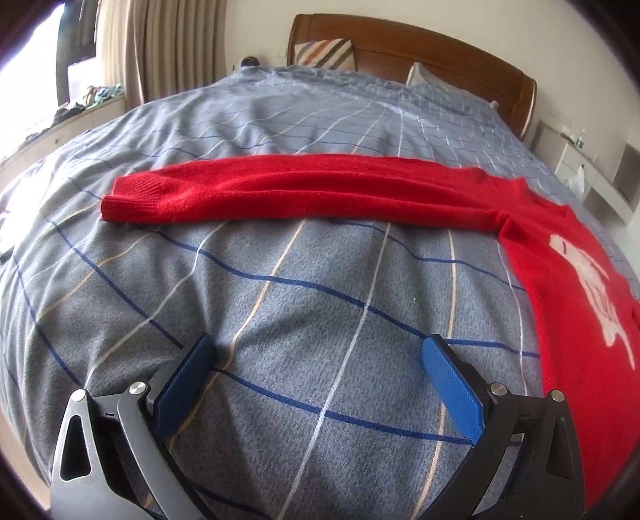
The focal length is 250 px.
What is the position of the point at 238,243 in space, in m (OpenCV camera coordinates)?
(-0.042, -0.012, 0.127)

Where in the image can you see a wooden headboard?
[420, 52]

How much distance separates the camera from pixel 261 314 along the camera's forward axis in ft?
0.323

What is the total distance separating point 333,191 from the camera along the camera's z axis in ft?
0.524

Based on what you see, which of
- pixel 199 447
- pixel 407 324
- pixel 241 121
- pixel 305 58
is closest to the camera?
pixel 199 447

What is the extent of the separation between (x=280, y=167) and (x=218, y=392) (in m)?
0.155

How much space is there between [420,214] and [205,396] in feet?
0.521

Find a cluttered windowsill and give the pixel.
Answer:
(79, 112)

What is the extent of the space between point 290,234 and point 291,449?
0.341 feet

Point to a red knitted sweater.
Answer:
[568, 304]

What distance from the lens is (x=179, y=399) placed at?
0.065m

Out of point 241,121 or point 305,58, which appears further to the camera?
point 305,58

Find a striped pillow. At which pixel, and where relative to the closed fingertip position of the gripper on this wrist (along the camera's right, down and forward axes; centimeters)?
[324, 54], offset (4.9, -139.8, 102.6)

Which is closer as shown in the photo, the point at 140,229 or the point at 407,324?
the point at 407,324

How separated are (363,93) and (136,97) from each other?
4.655 feet

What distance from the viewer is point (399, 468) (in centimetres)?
6.1

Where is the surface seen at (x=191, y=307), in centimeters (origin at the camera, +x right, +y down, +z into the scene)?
(-5.5, 1.8, 9.7)

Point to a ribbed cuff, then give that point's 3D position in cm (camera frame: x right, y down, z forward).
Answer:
[132,196], at (-13.7, -5.2, 14.1)

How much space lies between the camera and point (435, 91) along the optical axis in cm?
99.9

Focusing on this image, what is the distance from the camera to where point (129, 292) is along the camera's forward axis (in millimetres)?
95

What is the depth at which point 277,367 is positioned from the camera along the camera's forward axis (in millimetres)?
84

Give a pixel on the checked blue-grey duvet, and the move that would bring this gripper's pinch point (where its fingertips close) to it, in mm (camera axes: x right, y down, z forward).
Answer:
(280,288), offset (-16, -25, -22)

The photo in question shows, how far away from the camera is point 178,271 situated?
0.359 feet
